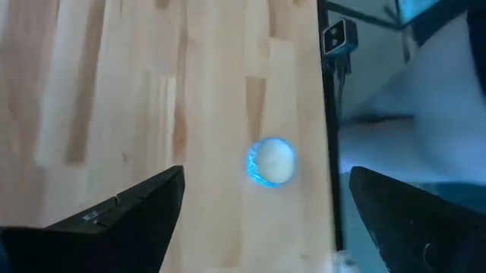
The picture puts the blue-and-white patterned candle tin at (272,155) at a depth of 0.306 meters.
Relative to the end effector, the blue-and-white patterned candle tin at (272,155) falls on the right.
